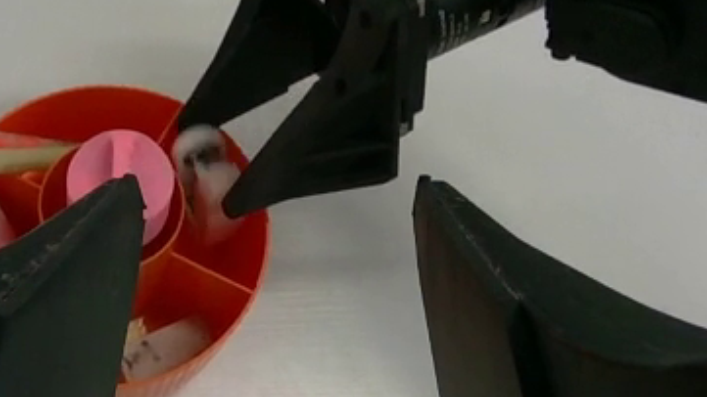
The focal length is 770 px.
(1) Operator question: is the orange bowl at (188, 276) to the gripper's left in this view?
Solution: yes
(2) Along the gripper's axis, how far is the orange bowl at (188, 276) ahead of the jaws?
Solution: 3.3 inches
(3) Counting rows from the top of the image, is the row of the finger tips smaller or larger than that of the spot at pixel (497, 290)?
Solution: smaller
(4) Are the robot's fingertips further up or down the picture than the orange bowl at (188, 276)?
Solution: up
